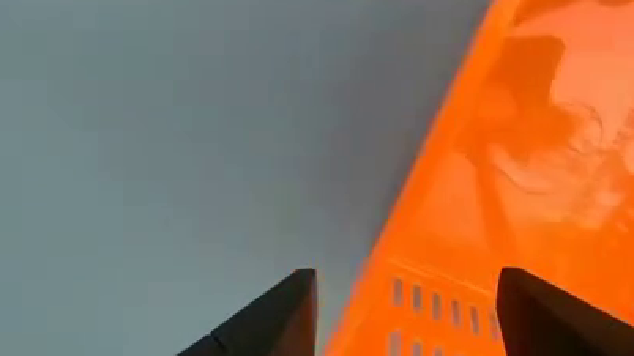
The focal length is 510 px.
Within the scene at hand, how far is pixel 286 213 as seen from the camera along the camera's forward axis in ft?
0.571

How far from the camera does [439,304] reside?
171mm

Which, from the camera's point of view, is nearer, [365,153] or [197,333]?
[365,153]

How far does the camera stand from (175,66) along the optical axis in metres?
0.155

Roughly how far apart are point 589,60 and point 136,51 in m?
0.132

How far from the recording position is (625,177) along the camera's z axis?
162 millimetres

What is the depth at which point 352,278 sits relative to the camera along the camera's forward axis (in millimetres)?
184

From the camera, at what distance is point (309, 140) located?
6.42 inches

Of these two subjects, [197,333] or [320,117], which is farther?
[197,333]

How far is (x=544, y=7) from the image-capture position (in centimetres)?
14.2

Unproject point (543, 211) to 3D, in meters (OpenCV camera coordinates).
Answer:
(0.078, 0.011, 0.169)

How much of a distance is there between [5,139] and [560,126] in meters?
0.171

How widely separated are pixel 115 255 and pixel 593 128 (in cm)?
16.5

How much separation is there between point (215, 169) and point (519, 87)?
9.8 cm

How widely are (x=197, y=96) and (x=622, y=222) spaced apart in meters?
0.148

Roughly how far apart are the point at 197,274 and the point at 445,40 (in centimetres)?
11.5

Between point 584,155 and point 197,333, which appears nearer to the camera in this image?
point 584,155

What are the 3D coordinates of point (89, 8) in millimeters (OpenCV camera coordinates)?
(-61, -46, 149)

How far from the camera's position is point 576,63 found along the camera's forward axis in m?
0.148

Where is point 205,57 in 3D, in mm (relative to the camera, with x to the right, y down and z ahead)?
(-31, -34, 153)

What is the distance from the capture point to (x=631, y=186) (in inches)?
6.44
